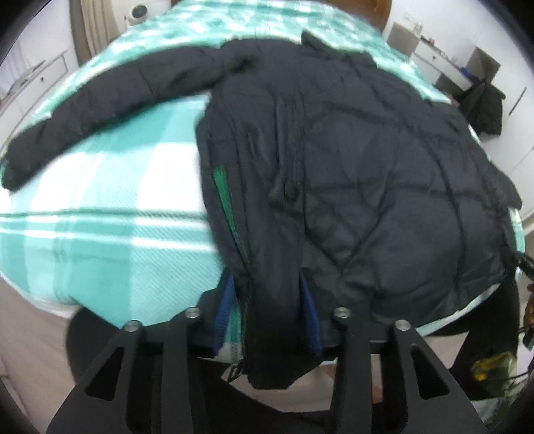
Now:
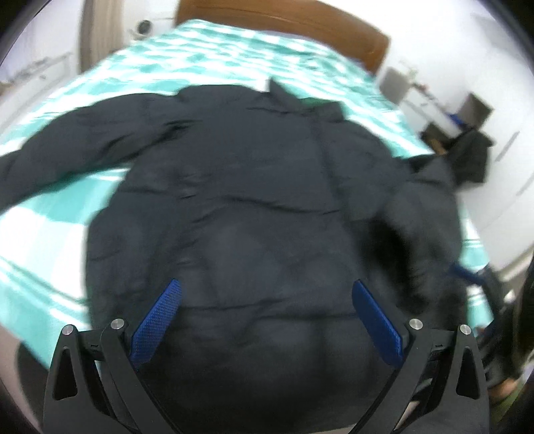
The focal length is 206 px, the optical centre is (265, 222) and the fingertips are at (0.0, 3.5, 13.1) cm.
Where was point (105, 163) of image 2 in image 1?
[177, 92]
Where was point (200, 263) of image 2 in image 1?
[325, 149]
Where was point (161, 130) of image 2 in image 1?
[231, 62]
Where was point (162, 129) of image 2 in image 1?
[236, 61]
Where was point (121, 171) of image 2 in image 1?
[200, 95]
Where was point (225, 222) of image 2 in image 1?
[332, 120]
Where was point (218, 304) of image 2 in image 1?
[353, 180]
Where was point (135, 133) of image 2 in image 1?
[203, 66]
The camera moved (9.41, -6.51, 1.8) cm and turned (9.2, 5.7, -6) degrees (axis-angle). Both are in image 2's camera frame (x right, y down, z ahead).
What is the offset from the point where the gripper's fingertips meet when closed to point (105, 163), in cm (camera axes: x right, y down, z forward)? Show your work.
In image 1: (177, 92)
Lens distortion: too large to triangulate
Estimated depth ≈ 20.2 cm
Right of the camera ≈ -21.0 cm
Down from the camera ≈ -7.7 cm
Offset = (right, down, depth) - fingertips = (-21.0, -7.7, 20.2) - (0.0, 3.5, 13.1) = (-21.0, -11.2, 7.1) cm
Would closing now pinch that exact spot? no
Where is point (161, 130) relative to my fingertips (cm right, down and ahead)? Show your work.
In image 1: (231, 62)
Lens distortion: too large to triangulate
Estimated depth ≈ 22.5 cm
Right of the camera ≈ -13.6 cm
Down from the camera ≈ -12.0 cm
Offset = (right, down, depth) - fingertips = (-13.6, -12.0, 22.5) - (0.0, 3.5, 13.1) = (-13.6, -15.5, 9.4) cm
Would closing now pinch that exact spot? no
